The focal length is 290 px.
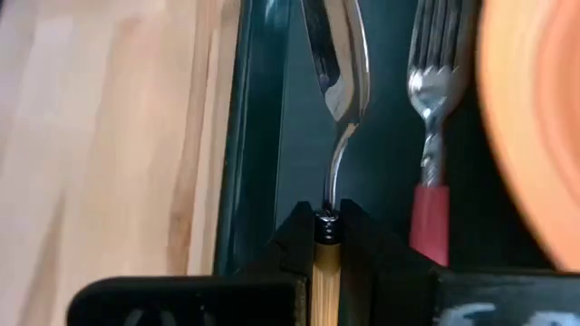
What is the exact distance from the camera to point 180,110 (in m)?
0.178

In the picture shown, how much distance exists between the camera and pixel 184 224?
16.1 centimetres

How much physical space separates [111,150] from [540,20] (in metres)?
0.227

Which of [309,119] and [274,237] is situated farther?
[309,119]

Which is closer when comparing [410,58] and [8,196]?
[410,58]

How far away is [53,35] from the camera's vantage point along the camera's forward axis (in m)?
0.229

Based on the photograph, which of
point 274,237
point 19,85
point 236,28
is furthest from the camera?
point 19,85

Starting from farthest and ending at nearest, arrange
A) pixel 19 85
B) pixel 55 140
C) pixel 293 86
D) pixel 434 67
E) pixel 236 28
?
1. pixel 19 85
2. pixel 55 140
3. pixel 236 28
4. pixel 293 86
5. pixel 434 67

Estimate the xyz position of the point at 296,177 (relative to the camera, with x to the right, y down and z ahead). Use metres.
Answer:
(0.001, 0.006, 0.144)

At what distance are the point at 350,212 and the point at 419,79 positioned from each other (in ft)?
0.248

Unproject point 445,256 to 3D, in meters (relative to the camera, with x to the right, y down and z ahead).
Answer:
(0.060, 0.036, 0.115)

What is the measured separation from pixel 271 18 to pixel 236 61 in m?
0.032

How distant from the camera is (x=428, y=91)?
5.06 inches

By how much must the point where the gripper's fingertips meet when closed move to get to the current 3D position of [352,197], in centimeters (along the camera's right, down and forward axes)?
(1.6, -0.3, 2.5)

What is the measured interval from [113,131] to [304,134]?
13.1 centimetres

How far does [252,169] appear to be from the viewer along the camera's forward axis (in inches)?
5.69

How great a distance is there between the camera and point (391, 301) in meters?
0.052

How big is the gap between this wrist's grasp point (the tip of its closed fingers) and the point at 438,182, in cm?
5.2

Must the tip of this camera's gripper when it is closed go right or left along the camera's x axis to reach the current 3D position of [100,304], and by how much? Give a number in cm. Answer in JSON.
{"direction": "left", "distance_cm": 3.4}

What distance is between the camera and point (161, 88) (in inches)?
7.30

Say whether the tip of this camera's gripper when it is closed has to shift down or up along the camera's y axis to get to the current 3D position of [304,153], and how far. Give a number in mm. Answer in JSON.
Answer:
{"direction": "up", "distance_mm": 24}

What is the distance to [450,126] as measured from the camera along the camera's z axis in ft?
0.418

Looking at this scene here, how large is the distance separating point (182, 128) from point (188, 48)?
5.3cm

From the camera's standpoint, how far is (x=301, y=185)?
0.466 feet

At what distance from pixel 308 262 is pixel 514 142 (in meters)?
0.084

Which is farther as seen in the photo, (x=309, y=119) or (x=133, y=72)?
(x=133, y=72)

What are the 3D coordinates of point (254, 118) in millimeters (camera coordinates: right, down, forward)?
(-20, -23, 148)
